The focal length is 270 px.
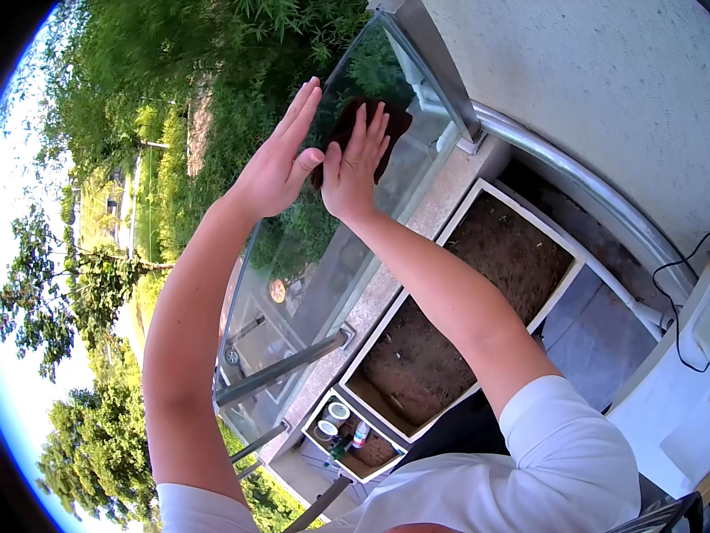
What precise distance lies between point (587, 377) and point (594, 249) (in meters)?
0.62

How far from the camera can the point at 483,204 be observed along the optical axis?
86.3 cm

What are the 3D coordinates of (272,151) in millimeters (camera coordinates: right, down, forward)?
(-93, -124, 270)

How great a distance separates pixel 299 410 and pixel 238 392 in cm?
85.8

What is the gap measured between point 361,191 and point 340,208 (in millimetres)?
37

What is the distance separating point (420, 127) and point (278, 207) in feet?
4.29

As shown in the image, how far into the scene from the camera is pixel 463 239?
923 mm

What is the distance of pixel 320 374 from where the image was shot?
116.8cm

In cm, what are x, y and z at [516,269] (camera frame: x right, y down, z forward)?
(55.5, 1.3, 82.2)

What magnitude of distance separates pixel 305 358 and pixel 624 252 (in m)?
1.43

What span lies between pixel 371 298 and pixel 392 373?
1.401 ft

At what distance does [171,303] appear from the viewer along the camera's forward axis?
236 mm

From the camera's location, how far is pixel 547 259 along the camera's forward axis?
2.449ft

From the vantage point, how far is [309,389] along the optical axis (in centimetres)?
122.8

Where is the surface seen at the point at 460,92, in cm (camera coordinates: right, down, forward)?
(21.0, -36.5, 45.2)

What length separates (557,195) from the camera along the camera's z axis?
0.93 metres

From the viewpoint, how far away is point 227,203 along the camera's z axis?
0.28m

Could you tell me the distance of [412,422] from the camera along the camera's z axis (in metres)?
1.09
